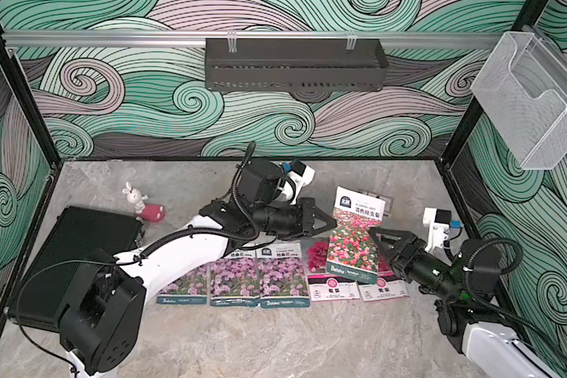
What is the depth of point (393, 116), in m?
1.164
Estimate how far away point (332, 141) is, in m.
1.237
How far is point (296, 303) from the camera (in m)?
0.941
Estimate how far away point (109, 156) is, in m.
1.271
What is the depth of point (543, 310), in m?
0.903
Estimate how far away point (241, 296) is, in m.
0.945
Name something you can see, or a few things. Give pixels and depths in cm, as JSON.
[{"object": "white rabbit figurine", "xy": [134, 195], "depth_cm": 104.7}, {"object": "pink small case", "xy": [151, 212], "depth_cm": 110.2}]
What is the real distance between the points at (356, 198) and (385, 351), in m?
0.333
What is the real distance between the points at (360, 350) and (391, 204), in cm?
40.9
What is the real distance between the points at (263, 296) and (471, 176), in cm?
69.9
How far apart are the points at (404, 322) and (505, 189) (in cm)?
42.9
